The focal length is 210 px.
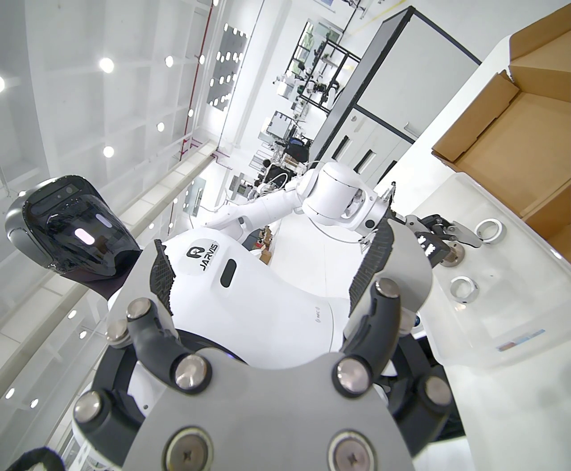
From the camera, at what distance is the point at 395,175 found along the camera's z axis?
77.9 centimetres

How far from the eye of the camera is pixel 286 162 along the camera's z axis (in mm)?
3558

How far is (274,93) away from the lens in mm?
4987

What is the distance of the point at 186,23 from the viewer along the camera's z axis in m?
4.21

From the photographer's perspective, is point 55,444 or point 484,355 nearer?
point 484,355

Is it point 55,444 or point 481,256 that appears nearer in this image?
point 481,256

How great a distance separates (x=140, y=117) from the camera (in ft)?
14.10

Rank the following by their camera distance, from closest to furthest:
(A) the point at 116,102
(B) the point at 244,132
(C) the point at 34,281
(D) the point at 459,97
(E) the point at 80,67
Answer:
(D) the point at 459,97
(E) the point at 80,67
(C) the point at 34,281
(A) the point at 116,102
(B) the point at 244,132

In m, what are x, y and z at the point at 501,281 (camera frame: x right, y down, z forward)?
(0.382, 0.088, 0.328)

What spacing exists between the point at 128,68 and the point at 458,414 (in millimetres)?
5410

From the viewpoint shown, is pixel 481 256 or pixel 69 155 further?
pixel 69 155

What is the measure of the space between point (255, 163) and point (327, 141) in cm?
403.0

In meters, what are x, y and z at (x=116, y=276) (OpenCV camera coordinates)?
(-0.336, 0.101, 0.450)

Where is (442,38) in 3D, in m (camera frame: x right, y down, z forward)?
(0.613, -0.692, 0.690)

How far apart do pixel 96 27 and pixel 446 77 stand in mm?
4577

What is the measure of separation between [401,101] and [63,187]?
43.63 inches

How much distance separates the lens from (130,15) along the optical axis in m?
3.21

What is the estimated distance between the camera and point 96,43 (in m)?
2.97

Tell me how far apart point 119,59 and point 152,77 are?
0.79m

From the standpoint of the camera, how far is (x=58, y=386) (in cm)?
365.9

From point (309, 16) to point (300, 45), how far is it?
56.1 centimetres

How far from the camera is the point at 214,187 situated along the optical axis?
19.909 feet

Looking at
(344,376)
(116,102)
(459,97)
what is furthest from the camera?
(116,102)
